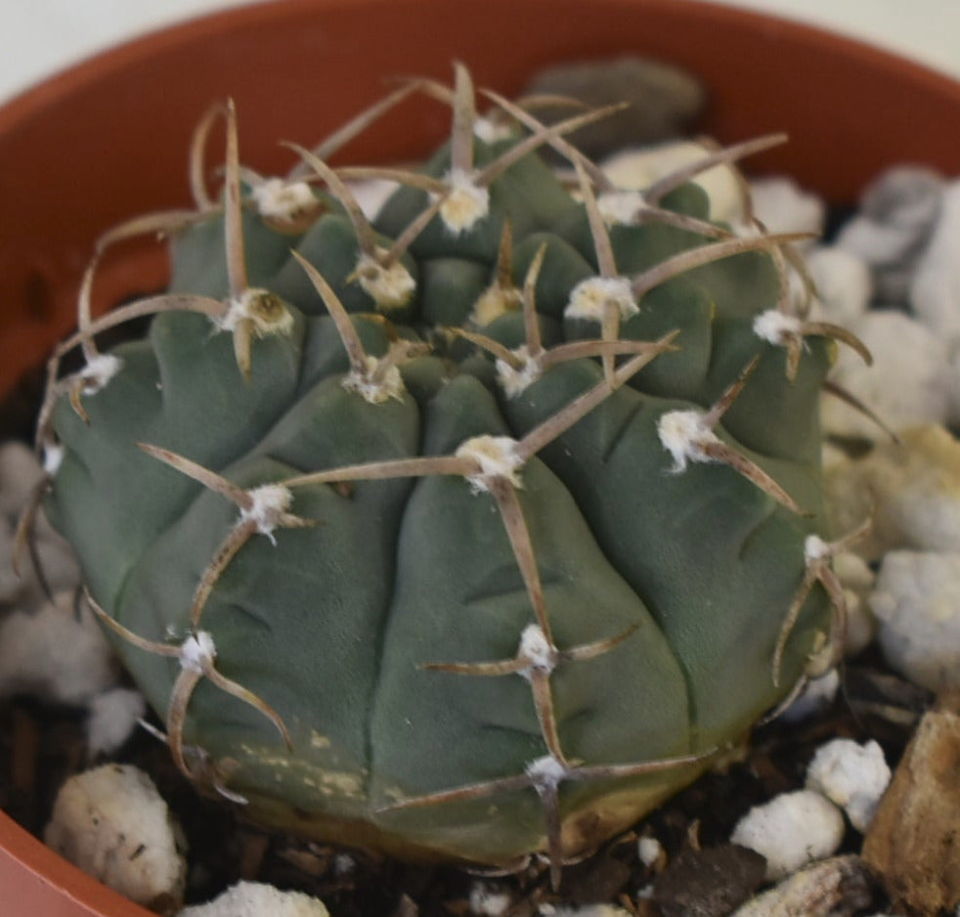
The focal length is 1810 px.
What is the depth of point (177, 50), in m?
0.16
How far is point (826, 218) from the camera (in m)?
0.18
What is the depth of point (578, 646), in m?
0.10
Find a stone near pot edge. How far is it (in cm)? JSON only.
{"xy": [632, 85], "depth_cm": 17.0}
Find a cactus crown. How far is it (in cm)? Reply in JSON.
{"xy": [456, 488], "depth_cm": 10.5}
